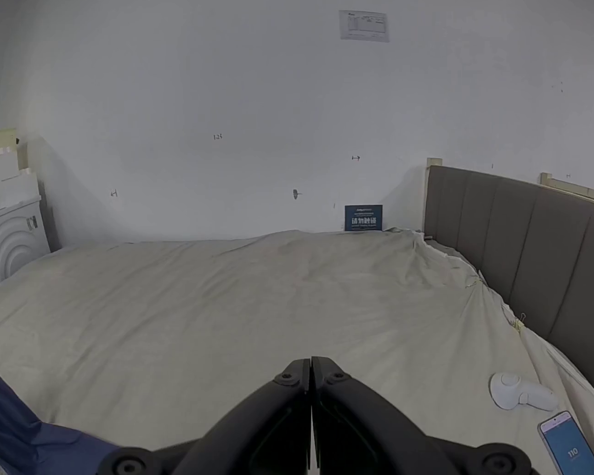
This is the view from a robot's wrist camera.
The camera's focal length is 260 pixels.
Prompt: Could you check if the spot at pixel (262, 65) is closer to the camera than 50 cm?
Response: No

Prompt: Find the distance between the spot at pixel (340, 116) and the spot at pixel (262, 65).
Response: Approximately 41.9 cm.

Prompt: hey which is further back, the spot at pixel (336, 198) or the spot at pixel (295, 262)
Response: The spot at pixel (336, 198) is deeper.

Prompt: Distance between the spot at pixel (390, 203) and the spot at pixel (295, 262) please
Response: I get 60.1 cm.

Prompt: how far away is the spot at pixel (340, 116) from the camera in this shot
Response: It's about 105.7 cm away.

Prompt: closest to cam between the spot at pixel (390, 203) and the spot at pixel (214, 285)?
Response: Closer: the spot at pixel (214, 285)

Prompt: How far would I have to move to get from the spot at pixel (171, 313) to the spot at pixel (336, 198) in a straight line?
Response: Just about 84.6 cm.

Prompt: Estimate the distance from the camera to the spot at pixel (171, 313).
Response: The spot at pixel (171, 313) sits about 59.7 cm away.

